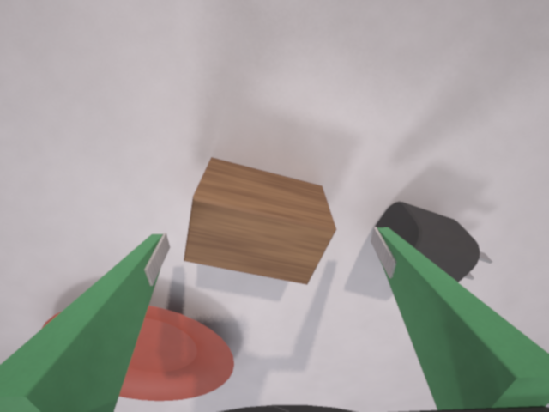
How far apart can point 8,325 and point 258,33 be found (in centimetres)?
26.8

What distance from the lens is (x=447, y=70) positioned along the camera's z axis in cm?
11.0

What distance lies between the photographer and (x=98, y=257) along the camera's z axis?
16.5 cm

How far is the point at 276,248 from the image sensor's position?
0.11 meters

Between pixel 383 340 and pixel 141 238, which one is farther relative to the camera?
pixel 383 340

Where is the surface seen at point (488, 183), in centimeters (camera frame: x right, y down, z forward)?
(11.1, -1.2, 13.9)

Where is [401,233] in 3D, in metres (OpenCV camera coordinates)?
(0.061, 0.013, 0.129)

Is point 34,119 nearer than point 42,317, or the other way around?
point 34,119

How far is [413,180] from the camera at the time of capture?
0.14 metres

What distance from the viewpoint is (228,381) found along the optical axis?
25.4cm

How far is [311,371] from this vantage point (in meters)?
0.24

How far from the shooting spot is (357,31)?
0.335ft

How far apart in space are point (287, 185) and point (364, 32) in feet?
0.22

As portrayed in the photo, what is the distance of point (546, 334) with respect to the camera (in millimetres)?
216

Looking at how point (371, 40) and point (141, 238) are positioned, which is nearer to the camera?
point (371, 40)

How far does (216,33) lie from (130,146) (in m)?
0.06

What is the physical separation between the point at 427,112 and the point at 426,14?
0.04 m
